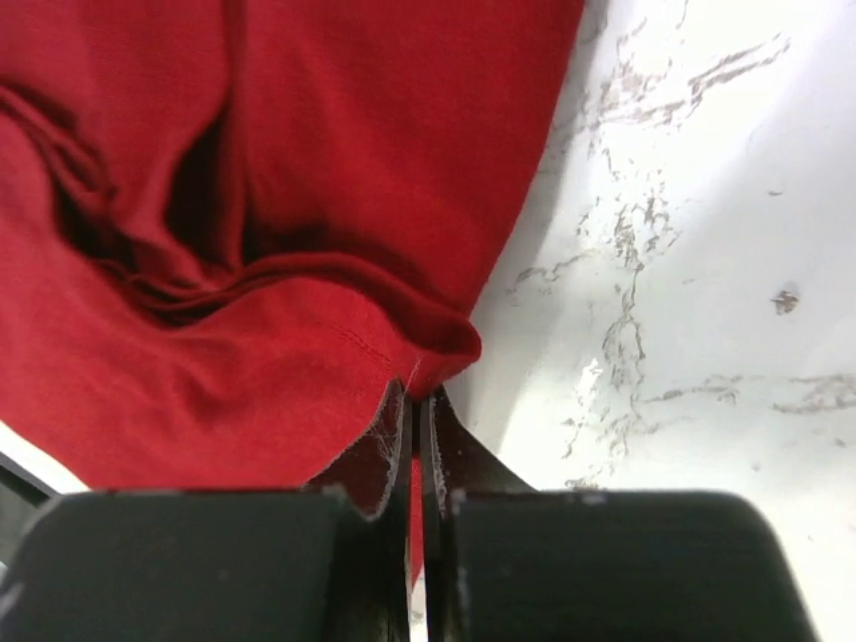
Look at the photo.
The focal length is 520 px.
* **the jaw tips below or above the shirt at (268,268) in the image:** below
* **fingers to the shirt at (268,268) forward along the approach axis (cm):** 4
